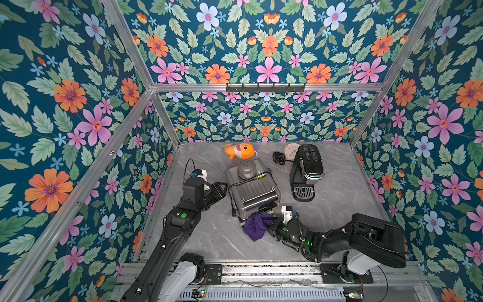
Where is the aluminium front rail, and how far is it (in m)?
(259, 275), 0.762 m
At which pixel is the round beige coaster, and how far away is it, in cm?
(290, 150), 115.4 cm
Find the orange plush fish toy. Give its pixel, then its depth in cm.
(244, 150), 106.9 cm
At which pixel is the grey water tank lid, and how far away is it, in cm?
(246, 168), 70.5 cm
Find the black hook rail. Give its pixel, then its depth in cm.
(242, 89), 93.5 cm
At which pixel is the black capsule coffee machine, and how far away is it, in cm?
(307, 166), 82.0 cm
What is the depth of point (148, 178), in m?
0.973
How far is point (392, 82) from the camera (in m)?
0.916
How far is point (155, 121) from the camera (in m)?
1.028
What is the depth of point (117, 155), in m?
0.756
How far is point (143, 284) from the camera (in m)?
0.412
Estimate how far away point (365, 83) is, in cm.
94.9
